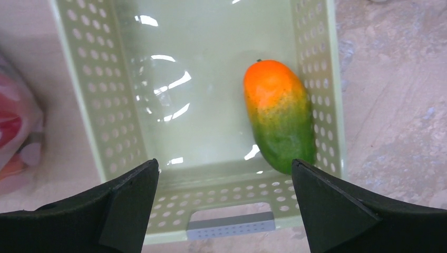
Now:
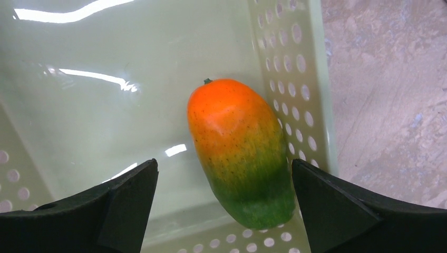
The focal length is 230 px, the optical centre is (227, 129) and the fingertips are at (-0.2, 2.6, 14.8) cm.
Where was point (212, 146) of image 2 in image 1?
[259, 100]
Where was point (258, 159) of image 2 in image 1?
[289, 112]
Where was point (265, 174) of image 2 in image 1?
[293, 124]
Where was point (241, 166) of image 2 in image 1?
[277, 115]
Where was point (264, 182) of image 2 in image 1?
[291, 130]
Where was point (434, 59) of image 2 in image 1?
[445, 62]
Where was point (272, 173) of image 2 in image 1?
[298, 124]
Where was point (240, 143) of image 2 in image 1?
[277, 99]
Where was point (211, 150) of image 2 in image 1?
[258, 103]
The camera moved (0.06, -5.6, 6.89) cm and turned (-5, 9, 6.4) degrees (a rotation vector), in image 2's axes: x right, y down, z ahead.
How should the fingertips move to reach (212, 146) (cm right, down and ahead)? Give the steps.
In image 1: (259, 100)
Lens distortion: small
Corrected for the turn = (259, 100) rotated by (5, -9, -6.4) degrees = (218, 78)
Shift in y = 78 − 146 = -68 px
Pixels from centre = 78 − 129 = -51 px
Depth = (focal length × move down − pixels from centre × move ahead) / shift = (230 × (-5.6) − (-51) × 6.89) / (-68) = (-1288 − (-351.39)) / (-68) = -936.61 / (-68) = 13.8 cm
Right of the camera = (x − centre x) × depth / focal length = (212 − 227) × 13.8 / 230 = -0.9 cm
Down from the camera = (y − centre y) × depth / focal length = (146 − 129) × 13.8 / 230 = 1.0 cm
Offset = (right, down, depth) − fingertips = (-0.9, 1.0, 13.8) − (-0.2, 2.6, 14.8) = (-0.7, -1.6, -1.0) cm
Between the fingers? no
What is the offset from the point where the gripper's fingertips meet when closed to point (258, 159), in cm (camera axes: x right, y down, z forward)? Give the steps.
In image 1: (289, 112)
Lens distortion: small
Corrected for the turn = (289, 112) rotated by (5, -9, -6.4) degrees = (249, 88)
Shift in y = 88 − 159 = -71 px
Pixels from centre = 88 − 129 = -41 px
Depth = (focal length × move down − pixels from centre × move ahead) / shift = (230 × (-5.6) − (-41) × 6.89) / (-71) = (-1288 − (-282.49)) / (-71) = -1005.51 / (-71) = 14.2 cm
Right of the camera = (x − centre x) × depth / focal length = (258 − 227) × 14.2 / 230 = 1.9 cm
Down from the camera = (y − centre y) × depth / focal length = (159 − 129) × 14.2 / 230 = 1.9 cm
Offset = (right, down, depth) − fingertips = (1.9, 1.9, 14.2) − (-0.2, 2.6, 14.8) = (2.1, -0.7, -0.6) cm
Between the fingers? maybe
